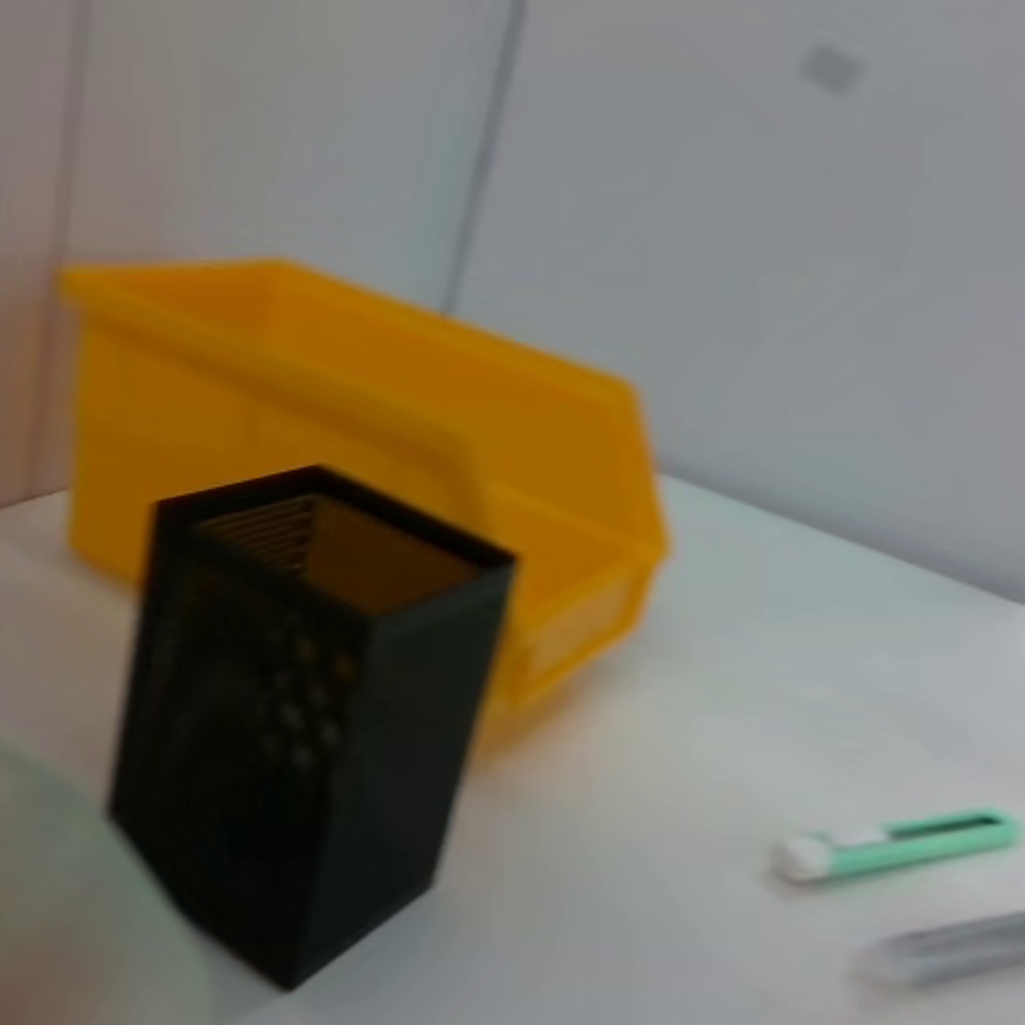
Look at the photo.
farther one between the trash can at pixel x=336, y=428 and the pen holder at pixel x=302, y=724: The trash can
the pen holder at pixel x=302, y=724 grasp width: 0.096 metres
